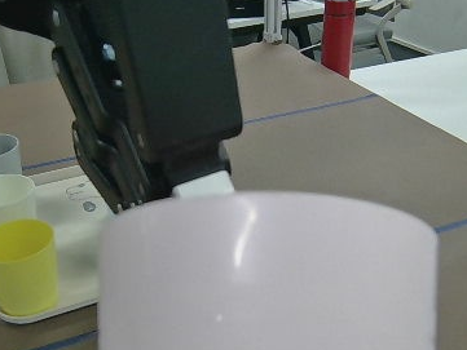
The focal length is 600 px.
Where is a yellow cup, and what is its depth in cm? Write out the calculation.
Location: (16, 252)
Edge pixels: (11, 222), (22, 314)
Span in pixels = sqrt((22 - 11)^2 + (314 - 222)^2) = 93 px
Actual span: about 9.6 cm
Distance = focal length * actual span / span in pixels = 600 * 9.6 / 93 = 61.9 cm
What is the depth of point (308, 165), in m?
0.879
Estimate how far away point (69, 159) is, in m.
0.928
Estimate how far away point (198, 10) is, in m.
0.188
